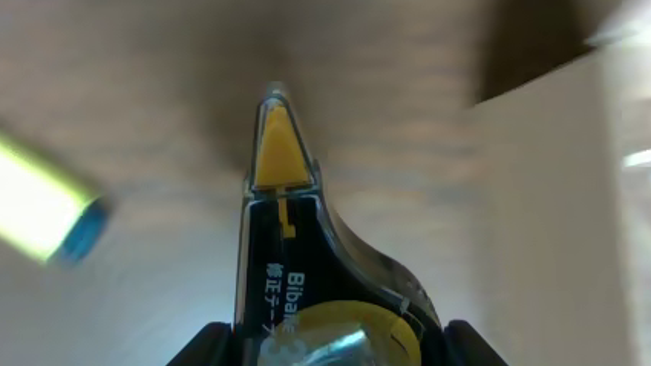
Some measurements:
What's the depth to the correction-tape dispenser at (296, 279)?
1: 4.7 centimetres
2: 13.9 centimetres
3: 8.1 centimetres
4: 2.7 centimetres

3

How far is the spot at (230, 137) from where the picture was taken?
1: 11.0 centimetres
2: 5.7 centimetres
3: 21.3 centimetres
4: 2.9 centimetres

3

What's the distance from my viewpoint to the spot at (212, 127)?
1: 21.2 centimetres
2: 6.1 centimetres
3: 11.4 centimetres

1

